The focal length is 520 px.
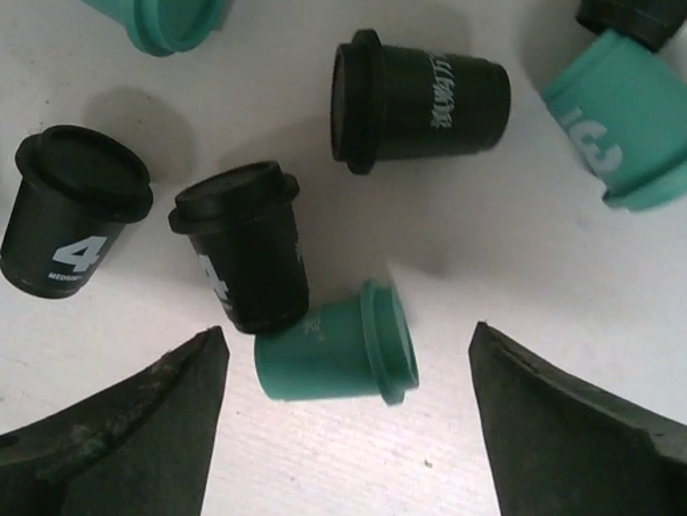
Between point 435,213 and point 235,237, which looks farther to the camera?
point 435,213

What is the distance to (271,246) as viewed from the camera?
137 mm

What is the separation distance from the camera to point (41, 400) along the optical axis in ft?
0.574

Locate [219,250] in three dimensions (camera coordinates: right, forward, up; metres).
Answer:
(-0.032, 0.134, 0.002)

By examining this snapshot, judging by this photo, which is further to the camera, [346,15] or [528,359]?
[346,15]

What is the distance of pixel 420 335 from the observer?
0.564ft

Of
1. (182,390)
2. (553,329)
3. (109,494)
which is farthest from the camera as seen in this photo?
(553,329)

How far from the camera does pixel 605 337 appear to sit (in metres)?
0.173

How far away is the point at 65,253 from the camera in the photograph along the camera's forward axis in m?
0.137

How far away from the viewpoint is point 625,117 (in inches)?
5.17

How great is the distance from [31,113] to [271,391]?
11.1 centimetres

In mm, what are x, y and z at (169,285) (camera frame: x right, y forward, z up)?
(-57, 166, -9)

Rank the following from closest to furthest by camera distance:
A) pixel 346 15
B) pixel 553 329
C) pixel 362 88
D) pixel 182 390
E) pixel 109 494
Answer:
1. pixel 109 494
2. pixel 182 390
3. pixel 362 88
4. pixel 346 15
5. pixel 553 329

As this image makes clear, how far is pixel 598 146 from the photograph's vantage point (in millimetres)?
137

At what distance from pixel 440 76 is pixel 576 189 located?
2.46 inches

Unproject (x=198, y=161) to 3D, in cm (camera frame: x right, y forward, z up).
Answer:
(-4.4, 15.7, 2.9)

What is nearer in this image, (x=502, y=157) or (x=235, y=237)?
(x=235, y=237)

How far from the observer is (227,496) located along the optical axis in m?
0.185

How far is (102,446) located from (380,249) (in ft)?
0.359

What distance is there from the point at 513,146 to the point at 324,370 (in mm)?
87

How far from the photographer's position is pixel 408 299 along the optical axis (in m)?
0.169

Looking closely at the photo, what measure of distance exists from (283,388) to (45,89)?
11.4 cm

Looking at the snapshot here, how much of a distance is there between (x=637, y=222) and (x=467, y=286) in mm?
55
